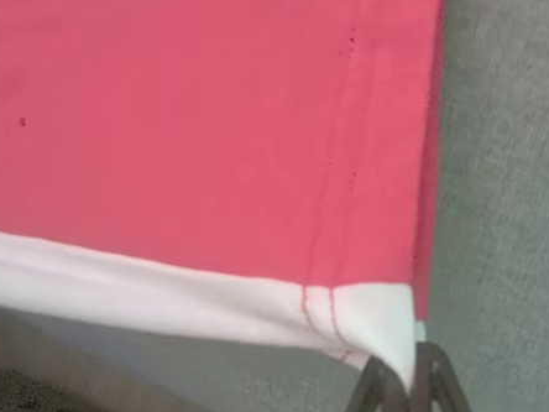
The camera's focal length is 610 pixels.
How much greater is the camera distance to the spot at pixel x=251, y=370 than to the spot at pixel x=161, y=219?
2.8 cm
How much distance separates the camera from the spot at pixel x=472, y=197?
17.3 cm
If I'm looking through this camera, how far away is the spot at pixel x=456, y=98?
17.7 cm
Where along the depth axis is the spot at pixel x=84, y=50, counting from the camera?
20.2 cm
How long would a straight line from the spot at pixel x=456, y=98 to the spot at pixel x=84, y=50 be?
11.0 cm
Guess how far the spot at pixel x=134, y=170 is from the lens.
18.6 cm
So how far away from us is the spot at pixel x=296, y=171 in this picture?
17.0 cm
